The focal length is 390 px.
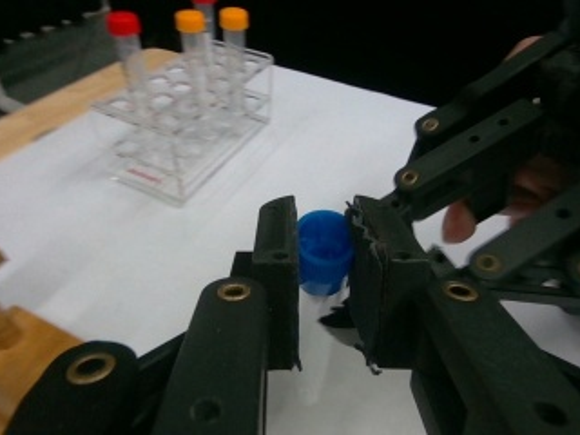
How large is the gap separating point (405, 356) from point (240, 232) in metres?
0.236

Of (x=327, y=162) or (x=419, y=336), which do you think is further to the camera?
(x=327, y=162)

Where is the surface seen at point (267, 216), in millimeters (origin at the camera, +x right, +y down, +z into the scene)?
(-6, 0, 96)

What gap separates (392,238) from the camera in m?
0.083

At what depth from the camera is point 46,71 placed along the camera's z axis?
178.9 centimetres

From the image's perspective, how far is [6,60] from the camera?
1.847 metres

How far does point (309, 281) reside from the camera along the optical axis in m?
0.100

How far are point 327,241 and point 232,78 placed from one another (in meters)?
0.281

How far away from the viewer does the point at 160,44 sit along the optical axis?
1.424 metres

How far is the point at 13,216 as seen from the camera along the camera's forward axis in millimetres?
307

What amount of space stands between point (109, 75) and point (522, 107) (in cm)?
53.6

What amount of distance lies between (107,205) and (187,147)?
0.295 feet

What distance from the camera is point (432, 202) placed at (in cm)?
13.8

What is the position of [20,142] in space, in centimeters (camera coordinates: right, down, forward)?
(-28.4, -7.9, 40.9)

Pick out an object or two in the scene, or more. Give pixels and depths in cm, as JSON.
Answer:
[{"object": "blue cap", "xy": [321, 252], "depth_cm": 10.0}]

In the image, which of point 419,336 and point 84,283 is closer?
point 419,336

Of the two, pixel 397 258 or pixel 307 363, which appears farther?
pixel 307 363

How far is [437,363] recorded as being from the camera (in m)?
0.071
